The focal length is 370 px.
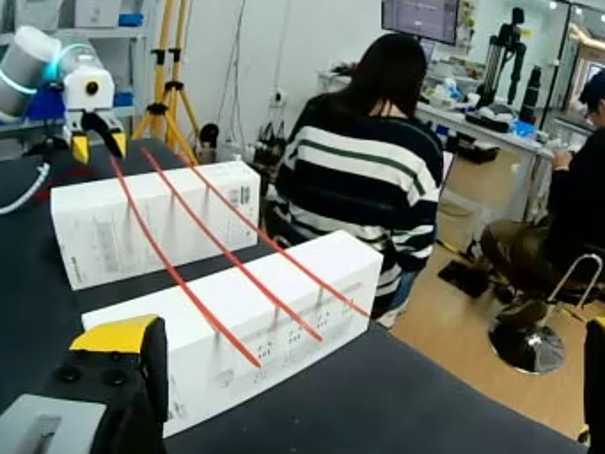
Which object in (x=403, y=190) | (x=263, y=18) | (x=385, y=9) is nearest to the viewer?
(x=403, y=190)

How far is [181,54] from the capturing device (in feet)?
7.029

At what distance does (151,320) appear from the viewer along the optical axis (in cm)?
10.0

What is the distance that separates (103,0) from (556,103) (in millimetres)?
5250

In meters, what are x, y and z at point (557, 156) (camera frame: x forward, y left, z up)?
(1.196, -0.992, 0.247)

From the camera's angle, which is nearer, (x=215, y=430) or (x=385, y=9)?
(x=215, y=430)

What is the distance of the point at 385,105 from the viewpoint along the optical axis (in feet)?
2.707

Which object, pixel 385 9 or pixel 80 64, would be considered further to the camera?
pixel 385 9

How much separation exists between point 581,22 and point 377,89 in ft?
16.521

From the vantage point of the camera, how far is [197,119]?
258.9 cm

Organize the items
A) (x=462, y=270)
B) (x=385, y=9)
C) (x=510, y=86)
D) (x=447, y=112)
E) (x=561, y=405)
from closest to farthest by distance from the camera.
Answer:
(x=561, y=405), (x=447, y=112), (x=462, y=270), (x=385, y=9), (x=510, y=86)

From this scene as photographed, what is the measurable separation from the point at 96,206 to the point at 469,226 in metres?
2.371

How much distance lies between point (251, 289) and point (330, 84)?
222.9 cm

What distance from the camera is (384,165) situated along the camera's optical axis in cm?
78.3

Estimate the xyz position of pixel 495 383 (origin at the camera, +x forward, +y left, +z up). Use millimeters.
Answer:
(1218, -699, -642)

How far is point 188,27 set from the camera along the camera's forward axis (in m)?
2.182

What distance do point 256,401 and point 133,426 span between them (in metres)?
0.296

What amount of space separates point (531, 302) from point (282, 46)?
2517 mm

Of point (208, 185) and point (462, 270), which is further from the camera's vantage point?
point (462, 270)

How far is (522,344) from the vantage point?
1342mm

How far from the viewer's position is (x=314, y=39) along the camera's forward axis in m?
2.881

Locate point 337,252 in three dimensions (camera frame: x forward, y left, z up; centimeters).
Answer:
(36.7, -3.4, -2.5)

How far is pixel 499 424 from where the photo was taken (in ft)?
0.994
